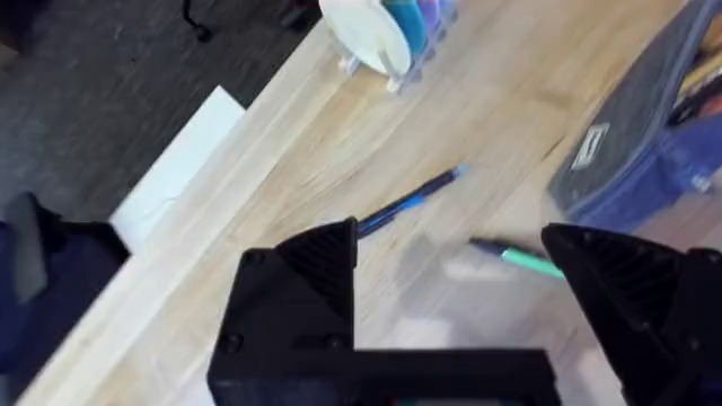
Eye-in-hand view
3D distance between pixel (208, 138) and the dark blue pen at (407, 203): 0.609 m
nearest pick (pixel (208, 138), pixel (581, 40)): pixel (581, 40)
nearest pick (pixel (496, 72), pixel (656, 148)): pixel (656, 148)
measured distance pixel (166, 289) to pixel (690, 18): 0.564 m
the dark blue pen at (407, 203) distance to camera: 0.411 m
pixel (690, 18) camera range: 0.286 m
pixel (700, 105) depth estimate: 0.320 m
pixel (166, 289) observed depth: 0.504 m
